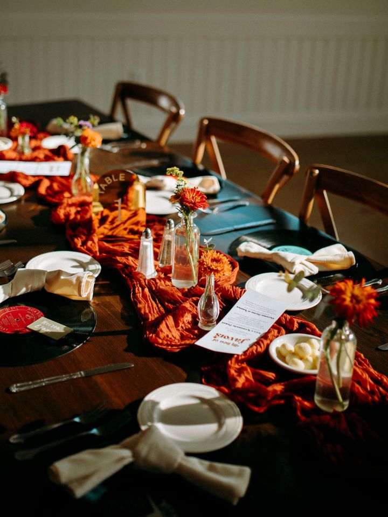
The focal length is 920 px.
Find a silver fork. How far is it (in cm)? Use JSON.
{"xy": [95, 431], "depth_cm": 140.3}
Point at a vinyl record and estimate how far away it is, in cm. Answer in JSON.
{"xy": [302, 241], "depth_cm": 209.2}
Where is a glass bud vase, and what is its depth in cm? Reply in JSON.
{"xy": [335, 367], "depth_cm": 143.3}
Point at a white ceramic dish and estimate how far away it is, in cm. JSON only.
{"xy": [191, 416], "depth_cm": 145.0}
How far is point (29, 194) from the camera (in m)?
2.359
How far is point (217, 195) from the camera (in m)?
2.369
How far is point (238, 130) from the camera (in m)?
2.734
